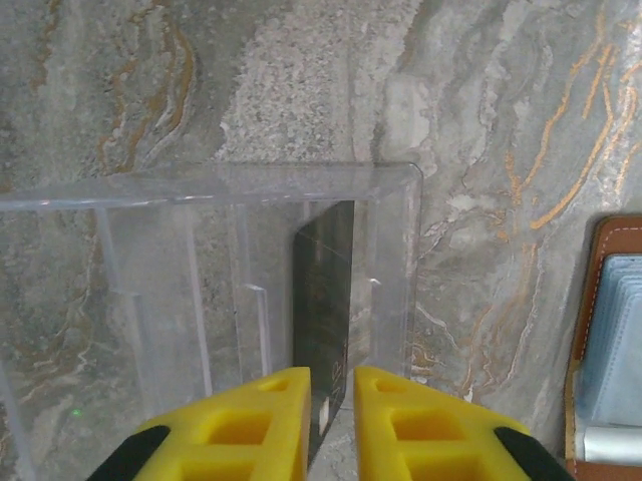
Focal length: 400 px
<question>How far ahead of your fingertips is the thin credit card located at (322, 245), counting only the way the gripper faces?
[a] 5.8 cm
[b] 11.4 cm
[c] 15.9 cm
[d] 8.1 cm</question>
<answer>[a] 5.8 cm</answer>
